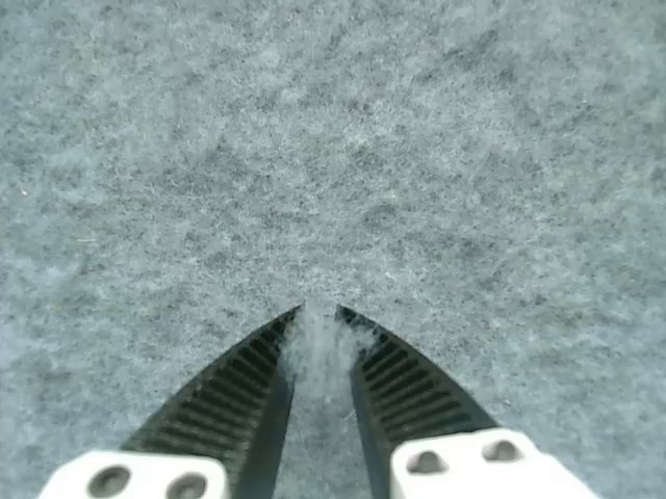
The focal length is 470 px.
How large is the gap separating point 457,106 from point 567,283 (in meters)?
0.060

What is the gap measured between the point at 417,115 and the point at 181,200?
75mm

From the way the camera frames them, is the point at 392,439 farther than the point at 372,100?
No

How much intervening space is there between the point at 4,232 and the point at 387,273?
11.8 centimetres

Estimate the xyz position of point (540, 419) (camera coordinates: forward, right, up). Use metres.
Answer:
(0.130, 0.057, -0.047)

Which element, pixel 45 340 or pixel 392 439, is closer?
pixel 392 439

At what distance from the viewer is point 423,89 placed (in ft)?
0.459

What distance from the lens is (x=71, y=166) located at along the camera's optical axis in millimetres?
145

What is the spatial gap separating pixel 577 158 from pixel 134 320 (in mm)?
137

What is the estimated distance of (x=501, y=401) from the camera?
13.1cm

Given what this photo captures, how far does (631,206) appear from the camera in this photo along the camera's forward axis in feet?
0.437

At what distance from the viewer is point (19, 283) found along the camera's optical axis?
5.63 inches

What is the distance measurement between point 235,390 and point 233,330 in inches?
1.52

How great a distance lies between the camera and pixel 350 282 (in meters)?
0.137

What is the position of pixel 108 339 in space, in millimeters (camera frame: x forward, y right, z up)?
(140, -66, -27)

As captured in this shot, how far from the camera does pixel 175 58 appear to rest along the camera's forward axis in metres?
0.146

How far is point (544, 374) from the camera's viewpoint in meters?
0.131

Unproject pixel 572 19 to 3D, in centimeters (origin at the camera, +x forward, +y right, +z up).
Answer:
(13.9, 7.1, 6.8)

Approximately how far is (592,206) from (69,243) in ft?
0.506

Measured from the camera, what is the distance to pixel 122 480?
73 millimetres

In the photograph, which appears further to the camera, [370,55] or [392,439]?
[370,55]
